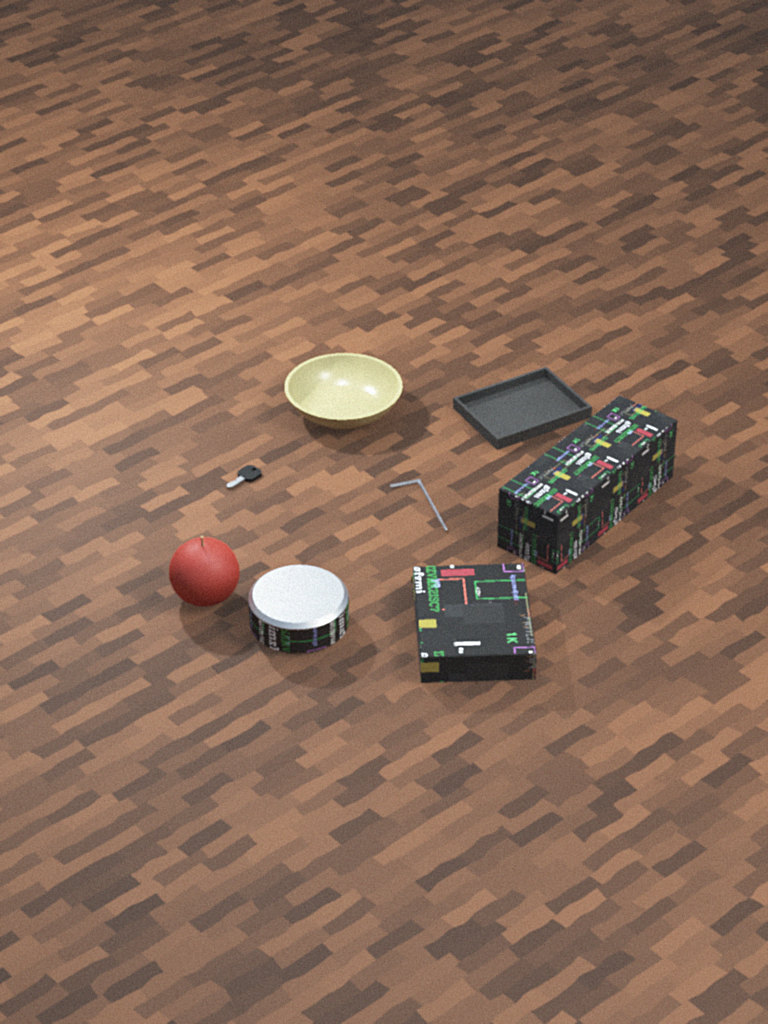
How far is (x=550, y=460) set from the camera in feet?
7.021

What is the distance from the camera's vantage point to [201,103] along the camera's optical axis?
2822 millimetres

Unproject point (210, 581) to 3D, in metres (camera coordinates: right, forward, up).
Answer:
(-0.147, 2.047, -0.059)

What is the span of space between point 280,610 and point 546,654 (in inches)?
8.93

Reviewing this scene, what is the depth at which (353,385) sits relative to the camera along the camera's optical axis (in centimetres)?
234.0

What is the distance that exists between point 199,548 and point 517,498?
280 mm

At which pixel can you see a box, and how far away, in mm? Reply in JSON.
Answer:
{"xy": [473, 623], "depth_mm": 2017}

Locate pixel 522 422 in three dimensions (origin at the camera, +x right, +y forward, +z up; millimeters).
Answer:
(132, 2296, 85)

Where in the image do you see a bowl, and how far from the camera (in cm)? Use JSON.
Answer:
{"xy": [343, 389], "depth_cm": 233.8}

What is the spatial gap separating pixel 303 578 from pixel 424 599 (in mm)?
105

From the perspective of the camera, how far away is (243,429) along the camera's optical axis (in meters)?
2.294

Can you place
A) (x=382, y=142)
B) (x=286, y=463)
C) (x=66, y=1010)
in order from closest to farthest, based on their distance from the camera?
1. (x=66, y=1010)
2. (x=286, y=463)
3. (x=382, y=142)

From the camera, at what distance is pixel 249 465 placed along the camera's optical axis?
2241mm

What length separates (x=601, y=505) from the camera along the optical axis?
213.4 cm

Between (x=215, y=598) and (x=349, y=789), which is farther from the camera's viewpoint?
(x=215, y=598)

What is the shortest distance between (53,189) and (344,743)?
0.960 m

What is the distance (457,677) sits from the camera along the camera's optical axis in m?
1.998

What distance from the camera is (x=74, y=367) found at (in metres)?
2.380

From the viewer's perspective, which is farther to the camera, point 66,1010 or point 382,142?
point 382,142
